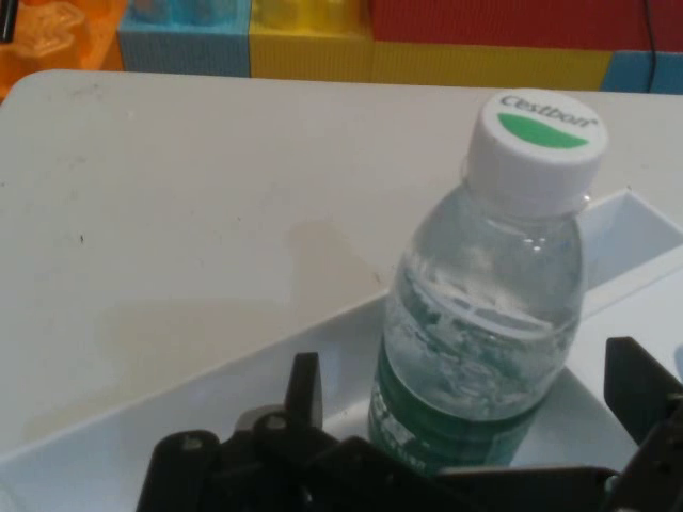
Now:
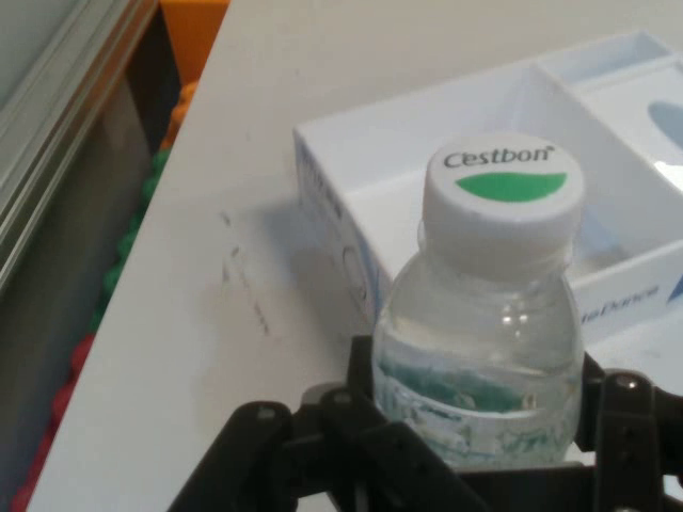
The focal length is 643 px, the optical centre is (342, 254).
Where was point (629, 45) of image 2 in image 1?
[607, 220]
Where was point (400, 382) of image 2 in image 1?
moved
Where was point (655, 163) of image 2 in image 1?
out of view
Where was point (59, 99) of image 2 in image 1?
out of view
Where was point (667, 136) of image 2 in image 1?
out of view
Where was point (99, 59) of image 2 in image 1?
out of view
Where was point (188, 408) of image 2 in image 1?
out of view
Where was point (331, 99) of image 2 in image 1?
[135, 295]
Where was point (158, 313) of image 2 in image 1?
out of view
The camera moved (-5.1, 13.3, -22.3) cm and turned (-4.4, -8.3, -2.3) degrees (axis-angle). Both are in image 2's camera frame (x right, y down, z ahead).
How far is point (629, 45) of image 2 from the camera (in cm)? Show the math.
Same point in image 1: (607, 220)
Lens distortion: small
Without the rotation = (607, 220) rotated by (4.4, 8.3, 2.3) degrees = (728, 179)
Parallax in y = 179 - 45 = 134 px
Pixels from centre = 179 - 254 = -75 px
Depth = (focal length * move down - pixels from centre * move ahead) / parallax = (643 * 13.3 - (-75) * (-22.3)) / 134 = (8551.9 - 1672.5) / 134 = 6879.4 / 134 = 51.3 cm
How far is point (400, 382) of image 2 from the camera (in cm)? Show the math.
Same point in image 1: it moved, so can't triangulate
Depth ~ 15.7 cm
